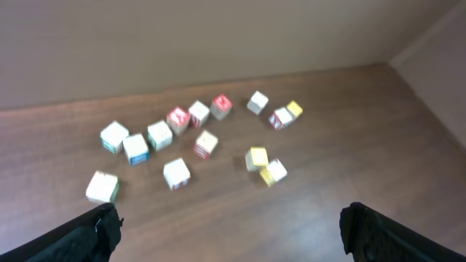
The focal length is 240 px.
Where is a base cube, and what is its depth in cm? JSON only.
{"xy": [104, 185], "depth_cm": 31.9}
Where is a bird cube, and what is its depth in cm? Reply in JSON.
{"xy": [113, 134], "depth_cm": 35.9}
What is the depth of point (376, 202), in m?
0.478
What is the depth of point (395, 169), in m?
0.545
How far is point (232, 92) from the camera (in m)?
0.518
